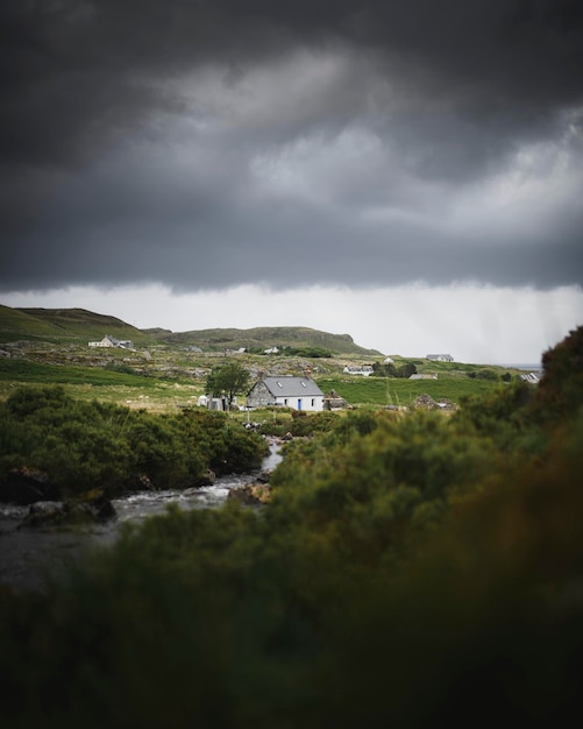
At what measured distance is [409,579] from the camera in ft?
19.4

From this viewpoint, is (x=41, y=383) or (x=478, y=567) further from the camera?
(x=41, y=383)

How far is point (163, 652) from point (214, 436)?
28.8 metres

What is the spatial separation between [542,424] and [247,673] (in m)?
9.45

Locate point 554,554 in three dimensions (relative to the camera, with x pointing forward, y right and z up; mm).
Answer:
(4742, 2474, -1790)

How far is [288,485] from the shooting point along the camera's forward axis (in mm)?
13531

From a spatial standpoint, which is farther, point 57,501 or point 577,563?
point 57,501

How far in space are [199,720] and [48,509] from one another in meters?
15.1

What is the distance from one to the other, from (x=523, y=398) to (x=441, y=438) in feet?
14.2

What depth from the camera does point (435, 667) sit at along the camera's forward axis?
13.6ft

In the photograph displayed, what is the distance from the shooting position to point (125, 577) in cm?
744

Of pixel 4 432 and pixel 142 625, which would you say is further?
pixel 4 432

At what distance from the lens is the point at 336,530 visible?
30.1ft

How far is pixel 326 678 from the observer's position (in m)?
4.68

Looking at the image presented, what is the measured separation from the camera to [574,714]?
3.63 m

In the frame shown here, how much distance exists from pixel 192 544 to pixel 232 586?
207 centimetres

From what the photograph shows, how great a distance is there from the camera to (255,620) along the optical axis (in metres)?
5.97

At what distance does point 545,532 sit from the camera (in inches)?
195

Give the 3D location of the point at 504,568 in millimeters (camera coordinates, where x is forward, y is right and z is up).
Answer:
(4734, 2000, -1918)

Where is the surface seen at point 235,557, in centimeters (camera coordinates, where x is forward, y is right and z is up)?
(812, -90, -310)

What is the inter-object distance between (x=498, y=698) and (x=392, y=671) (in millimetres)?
832

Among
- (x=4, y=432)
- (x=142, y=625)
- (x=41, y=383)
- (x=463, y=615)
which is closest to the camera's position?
(x=463, y=615)

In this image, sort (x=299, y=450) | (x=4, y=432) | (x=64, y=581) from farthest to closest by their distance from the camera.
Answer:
(x=4, y=432) > (x=299, y=450) > (x=64, y=581)
